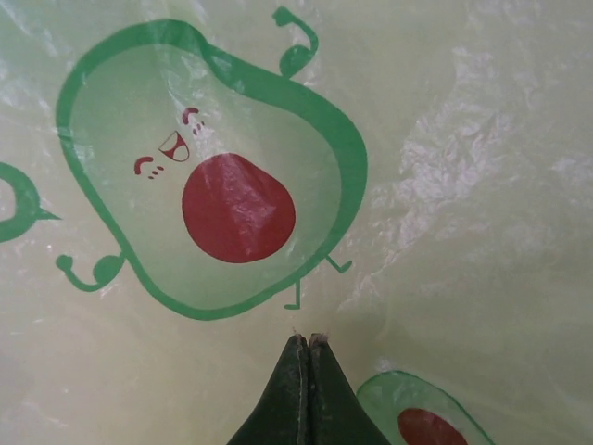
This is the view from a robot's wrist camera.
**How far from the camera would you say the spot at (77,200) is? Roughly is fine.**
0.16 meters.

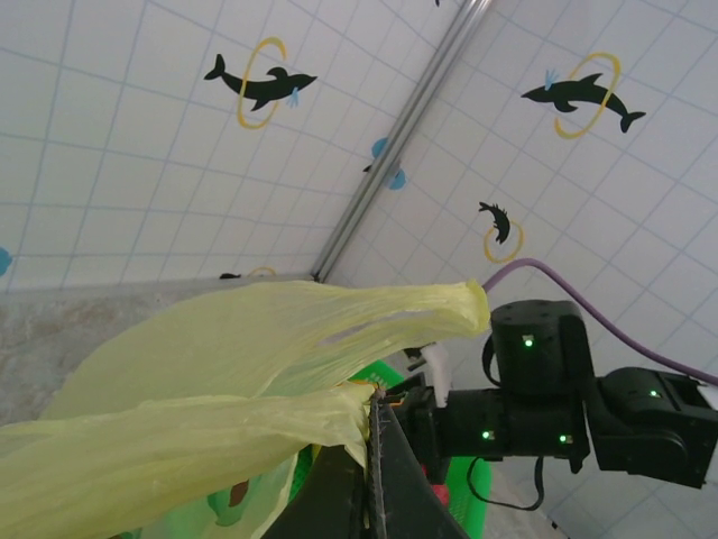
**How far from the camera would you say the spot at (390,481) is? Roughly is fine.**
0.06 meters.

